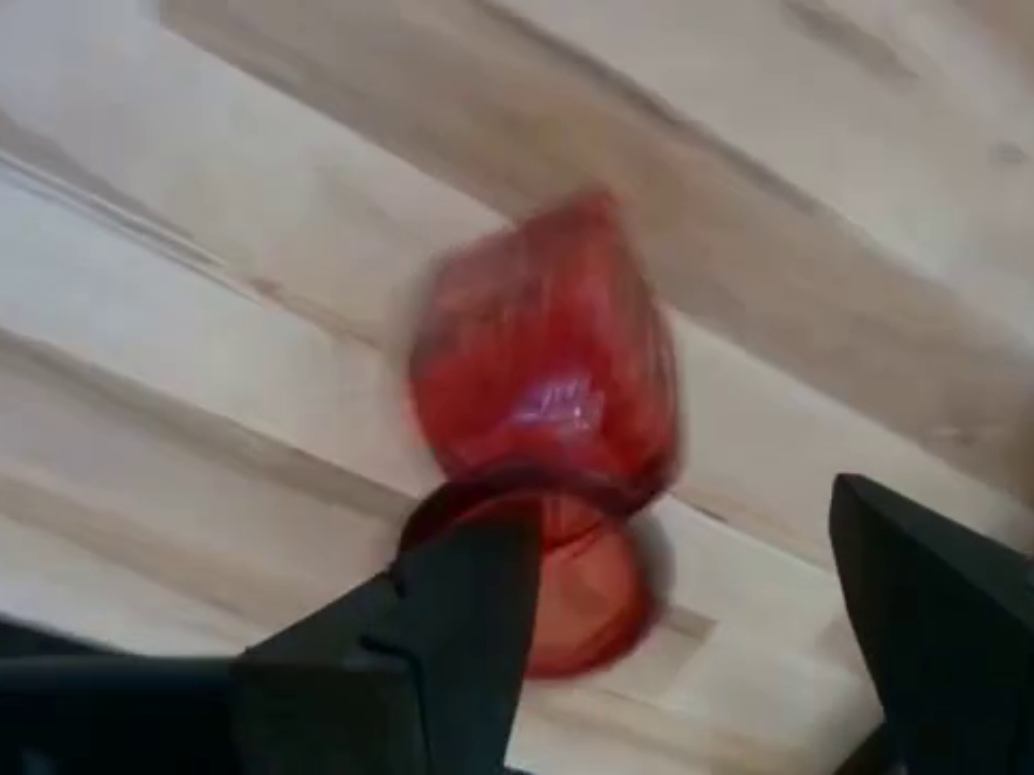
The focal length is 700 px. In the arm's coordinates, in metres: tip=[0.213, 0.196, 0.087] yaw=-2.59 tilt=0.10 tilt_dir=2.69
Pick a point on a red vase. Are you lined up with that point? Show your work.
Red vase: pixel (546, 410)
Spot straight below the gripper: (642, 303)
Offset right in the picture ~ -0.023 m
Offset up in the picture ~ 0.008 m (as if seen from straight overhead; perspective puts the point's pixel below the landing spot)
Picture right, in the arm's axes = (cos(yaw), sin(yaw)) = (cos(-2.59), sin(-2.59)) = (-0.852, -0.524)
Picture up, in the arm's axes = (-sin(yaw), cos(yaw)) = (0.524, -0.852)
Move = offset right * picture right + offset up * picture up = -0.023 * (-0.852, -0.524) + 0.008 * (0.524, -0.852) = (0.024, 0.005) m
New position = tip + move = (0.213, 0.196) + (0.024, 0.005) = (0.237, 0.201) m
Length of the move = sqrt(0.024**2 + 0.005**2) = 0.025 m
Lined up (within 0.02 m)? 0.025 >= 0.02, so no
